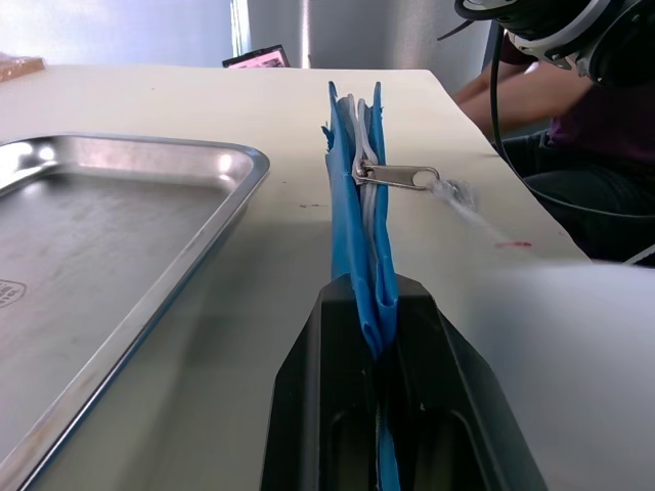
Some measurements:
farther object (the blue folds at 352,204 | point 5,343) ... Point 5,343
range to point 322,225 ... 9 inches
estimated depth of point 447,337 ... 3 inches
